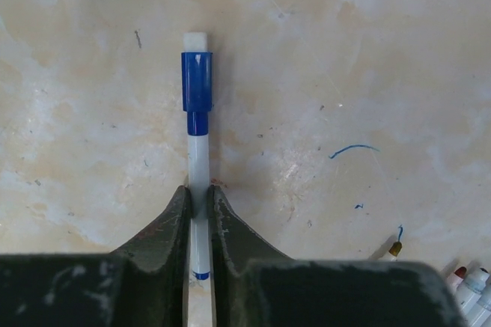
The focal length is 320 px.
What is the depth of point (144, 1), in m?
0.13
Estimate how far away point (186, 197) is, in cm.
12.8
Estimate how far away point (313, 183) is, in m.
0.15
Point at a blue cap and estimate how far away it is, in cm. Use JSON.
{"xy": [195, 60], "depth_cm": 12.6}
